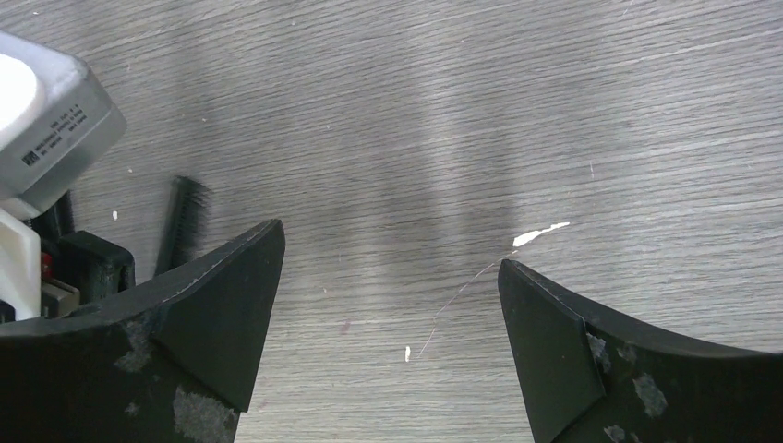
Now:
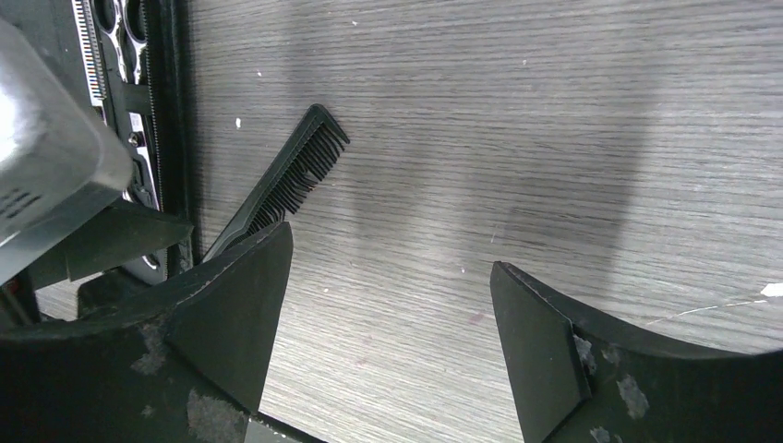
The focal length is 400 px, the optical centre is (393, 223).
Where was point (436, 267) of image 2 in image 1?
[304, 294]
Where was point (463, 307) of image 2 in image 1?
[333, 322]
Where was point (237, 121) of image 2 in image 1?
[114, 213]
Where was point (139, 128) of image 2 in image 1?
hidden
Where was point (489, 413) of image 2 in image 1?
[377, 411]
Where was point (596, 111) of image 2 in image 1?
[381, 149]
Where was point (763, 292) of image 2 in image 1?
[513, 244]
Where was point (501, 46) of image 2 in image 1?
[310, 119]
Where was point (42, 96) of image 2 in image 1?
moved
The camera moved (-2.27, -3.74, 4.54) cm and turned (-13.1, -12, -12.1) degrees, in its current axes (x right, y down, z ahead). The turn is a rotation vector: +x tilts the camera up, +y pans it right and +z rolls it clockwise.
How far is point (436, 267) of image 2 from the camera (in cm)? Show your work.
Same point in image 1: (304, 294)
Lens distortion: small
Without the rotation = (304, 294) rotated by (13.1, 12, 12.1) degrees = (387, 191)
Disparity in y = 191 - 267 = -76 px
Pixels from centre = 191 - 223 = -32 px
Depth = (focal length × move down - pixels from centre × move ahead) / disparity = (400 × (-3.74) - (-32) × 4.54) / (-76) = (-1496 - (-145.28)) / (-76) = -1350.72 / (-76) = 17.8 cm
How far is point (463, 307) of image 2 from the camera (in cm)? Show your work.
Same point in image 1: (333, 322)
Lens distortion: small
Without the rotation = (333, 322) rotated by (13.1, 12, 12.1) degrees = (408, 223)
Disparity in y = 223 - 307 = -84 px
Pixels from centre = 223 - 223 = 0 px
Depth = (focal length × move down - pixels from centre × move ahead) / disparity = (400 × (-3.74) - 0 × 4.54) / (-84) = (-1496 - 0) / (-84) = -1496 / (-84) = 17.8 cm
